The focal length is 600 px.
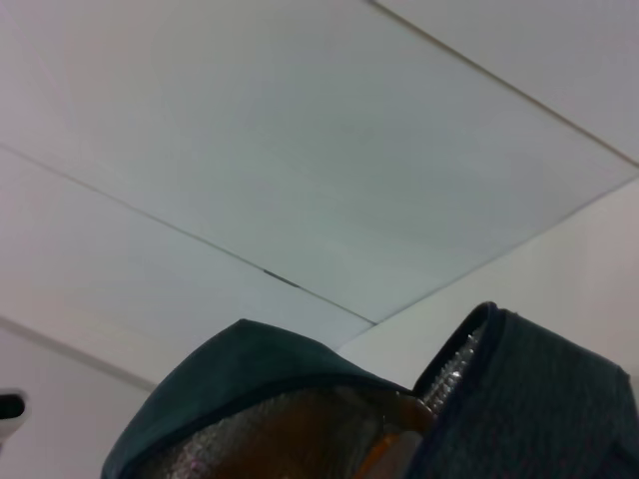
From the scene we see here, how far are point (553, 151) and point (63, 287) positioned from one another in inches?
27.97

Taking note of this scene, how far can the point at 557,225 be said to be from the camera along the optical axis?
432 mm

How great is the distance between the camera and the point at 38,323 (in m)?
1.075

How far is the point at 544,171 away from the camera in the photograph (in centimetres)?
40.2

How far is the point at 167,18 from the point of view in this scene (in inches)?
14.37

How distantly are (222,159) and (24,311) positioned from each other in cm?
73.2

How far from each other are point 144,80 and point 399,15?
0.609 feet

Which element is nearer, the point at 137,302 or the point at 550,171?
the point at 550,171

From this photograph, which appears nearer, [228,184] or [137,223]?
[228,184]

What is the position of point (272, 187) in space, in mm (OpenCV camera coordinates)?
(-43, -43, 480)

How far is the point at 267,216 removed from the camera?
0.519 m

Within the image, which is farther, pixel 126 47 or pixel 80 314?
pixel 80 314

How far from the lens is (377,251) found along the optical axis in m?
0.527

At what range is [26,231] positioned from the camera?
71.4 centimetres

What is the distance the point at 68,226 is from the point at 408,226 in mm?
388

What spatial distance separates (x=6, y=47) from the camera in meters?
0.426

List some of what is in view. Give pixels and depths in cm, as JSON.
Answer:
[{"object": "pale panelled ceiling", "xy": [300, 151], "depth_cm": 43.5}]

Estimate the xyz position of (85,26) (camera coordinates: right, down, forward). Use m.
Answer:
(-0.153, -0.137, 0.388)
